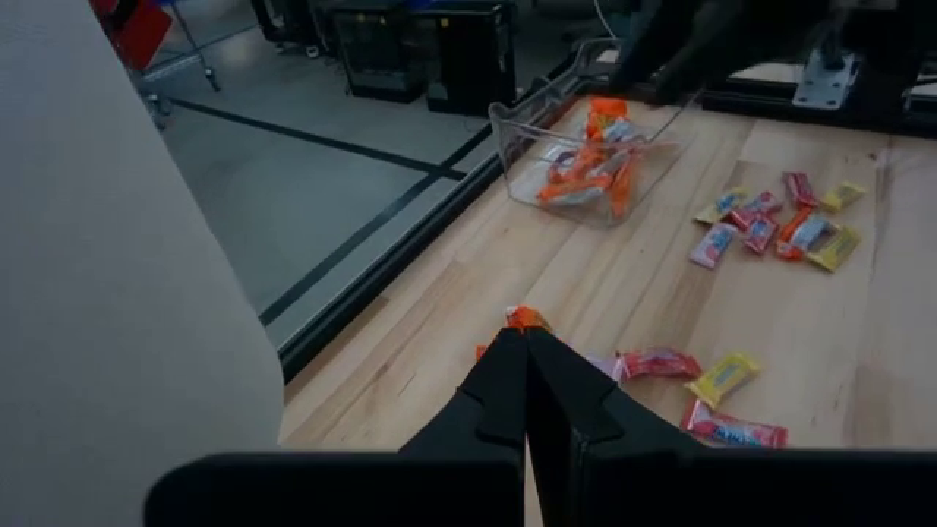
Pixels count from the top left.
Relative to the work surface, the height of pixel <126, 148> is 280 millimetres.
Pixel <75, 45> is 303 millimetres above the work surface.
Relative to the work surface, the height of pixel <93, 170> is 281 millimetres.
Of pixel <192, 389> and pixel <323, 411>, pixel <323, 411> is lower.
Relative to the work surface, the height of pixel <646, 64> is 213 millimetres.
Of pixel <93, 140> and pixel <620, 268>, pixel <93, 140> is higher.
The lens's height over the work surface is 327 millimetres.
